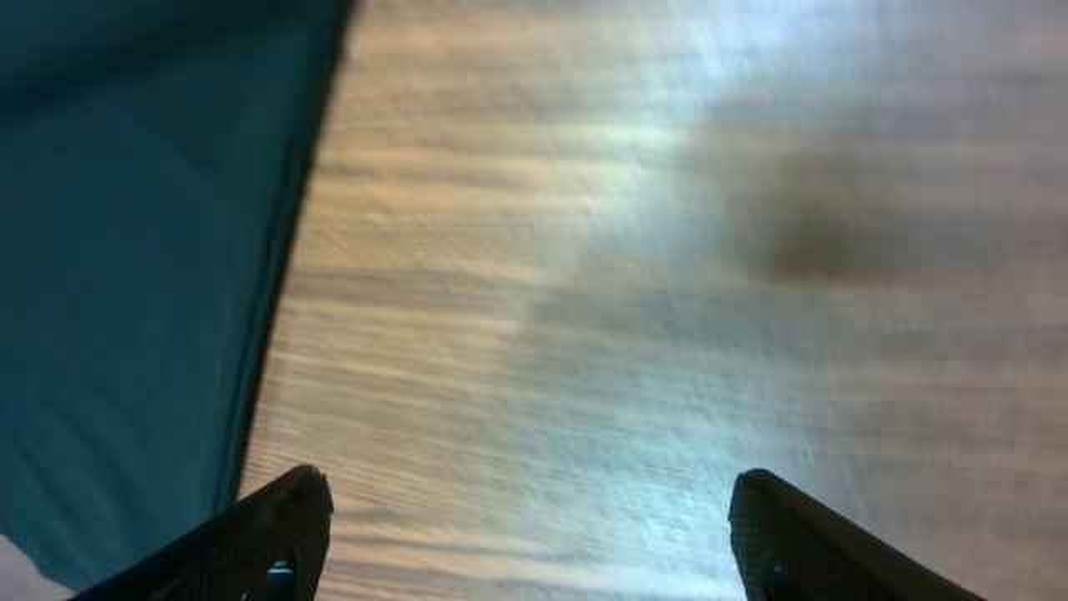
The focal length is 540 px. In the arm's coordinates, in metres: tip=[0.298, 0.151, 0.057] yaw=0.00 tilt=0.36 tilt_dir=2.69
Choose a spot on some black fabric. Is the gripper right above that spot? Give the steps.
Black fabric: at (164, 90)
Where the gripper would land: (605, 360)
Error right in the image ~ -0.159 m
Error up in the image ~ 0.078 m
Image right, in the arm's axes = (cos(yaw), sin(yaw)) = (cos(0.00), sin(0.00)) = (1.000, 0.000)
Image up, in the arm's axes = (-sin(yaw), cos(yaw)) = (0.000, 1.000)
Move = error right * image right + error up * image up = -0.159 * (1.000, 0.000) + 0.078 * (0.000, 1.000) = (-0.159, 0.078) m
Goal = tip + move = (0.298, 0.151) + (-0.159, 0.078) = (0.139, 0.229) m
Length of the move = sqrt((-0.159)**2 + 0.078**2) = 0.177 m
Lined up (within 0.02 m)? 0.177 >= 0.02, so no
